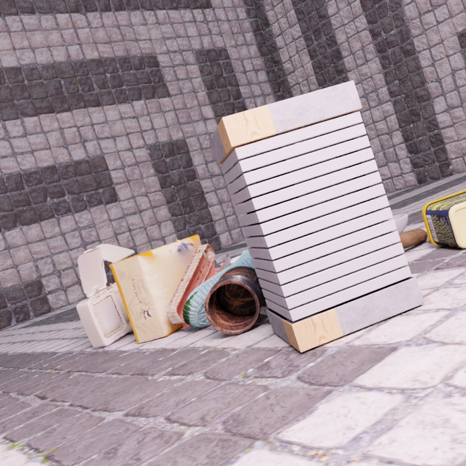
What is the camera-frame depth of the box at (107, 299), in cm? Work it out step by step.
Edge pixels: (106, 243), (102, 347)
True span across the line of sight ≈ 19.7 cm
Span in pixels = √((106 - 102)² + (347 - 243)²) = 104 px
Focal length ≈ 590 px
Depth = focal length × true span / span in pixels = 590 × 19.7 / 104 = 111.8 cm
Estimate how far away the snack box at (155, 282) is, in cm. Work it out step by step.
Edge pixels: (112, 274), (201, 243)
True span across the line of sight ≈ 16.8 cm
Span in pixels = √((201 - 112)² + (274 - 243)²) = 94 px
Depth = focal length × true span / span in pixels = 590 × 16.8 / 94 = 105.4 cm
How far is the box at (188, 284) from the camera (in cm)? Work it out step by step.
Edge pixels: (212, 248), (174, 325)
True span across the line of sight ≈ 14.8 cm
Span in pixels = √((212 - 174)² + (325 - 248)²) = 86 px
Depth = focal length × true span / span in pixels = 590 × 14.8 / 86 = 101.5 cm
